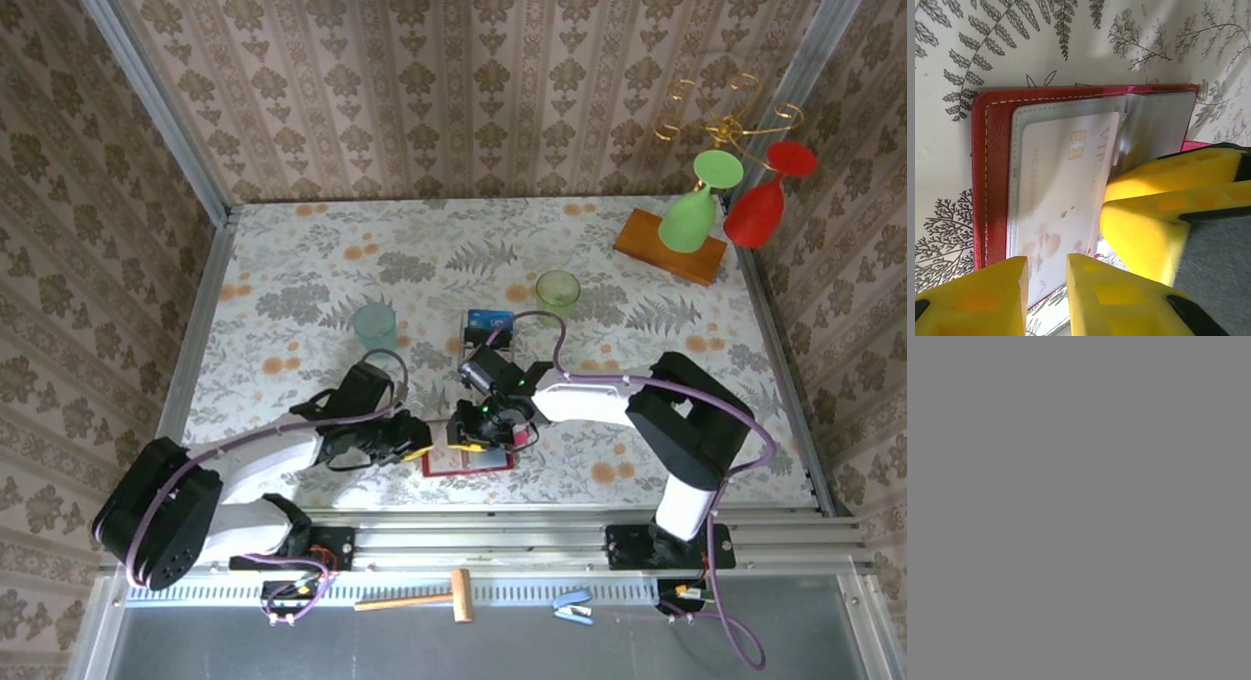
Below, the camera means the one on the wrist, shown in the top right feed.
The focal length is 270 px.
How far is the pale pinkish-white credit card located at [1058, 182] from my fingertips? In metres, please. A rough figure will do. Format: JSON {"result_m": 0.03}
